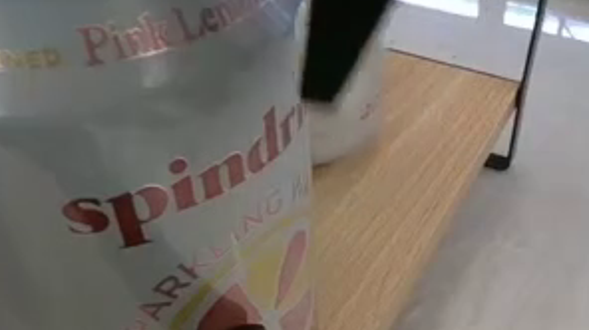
Seen from the camera, which is farther off, the point at (554, 50) or the point at (164, 219)? Format: JSON
Answer: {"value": "point at (554, 50)"}
In this picture, how far from the camera is the Spindrift can seen at (84, 160)? (in m) Format: JSON
Answer: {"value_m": 0.081}
whats closer to the camera the point at (325, 16) or the point at (353, 273)
Format: JSON
Answer: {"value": "point at (325, 16)"}
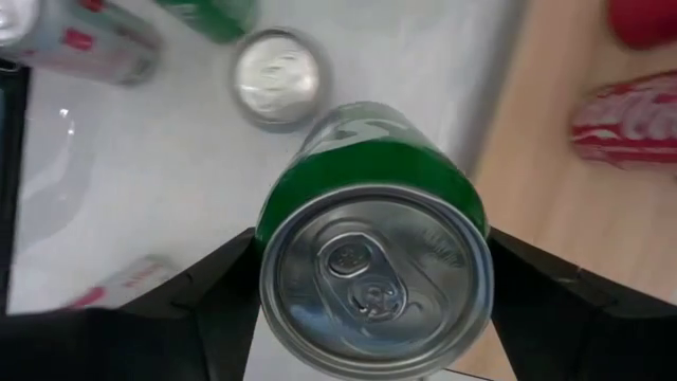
Seen from the camera, which is farther off, the green can seen at (369, 249) or the point at (119, 42)? Format: JSON
Answer: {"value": "point at (119, 42)"}
In this picture, how far from the camera is the point at (54, 183)? (in m) Format: JSON
Answer: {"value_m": 0.338}
whats closer to the camera the point at (318, 349) or the point at (438, 142)
Format: JSON
Answer: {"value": "point at (318, 349)"}
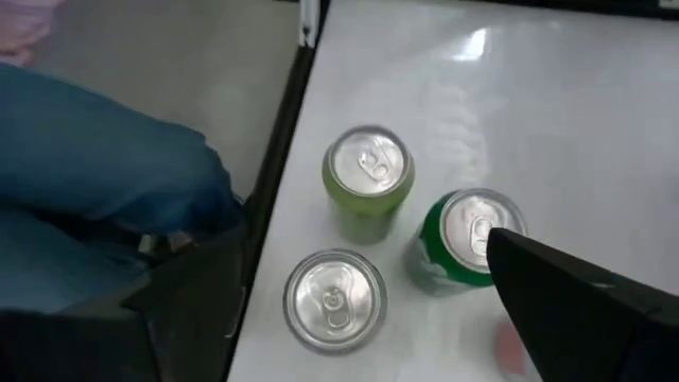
Seen from the camera, which is farther off, the point at (590, 215) or the dark green can seen at (458, 242)? Format: JSON
Answer: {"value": "point at (590, 215)"}
In this picture, how far from the camera is the point at (305, 91)? (in m) Format: JSON
Answer: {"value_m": 0.414}
whats closer to the camera the silver can seen at (335, 298) or the point at (154, 91)
Format: JSON
Answer: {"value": "silver can seen at (335, 298)"}
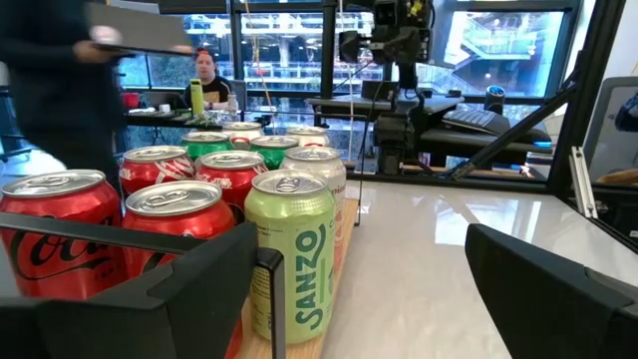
Seen from the camera, which is farther off, the point at (407, 248) or the light green can seen at (300, 263)? Format: JSON
Answer: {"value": "point at (407, 248)"}
In this picture, how far from the camera is the point at (286, 38)? (in m) Format: JSON
Answer: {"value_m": 3.091}
whats closer to the camera the point at (527, 146) or the point at (388, 305)
Format: JSON
Answer: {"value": "point at (388, 305)"}
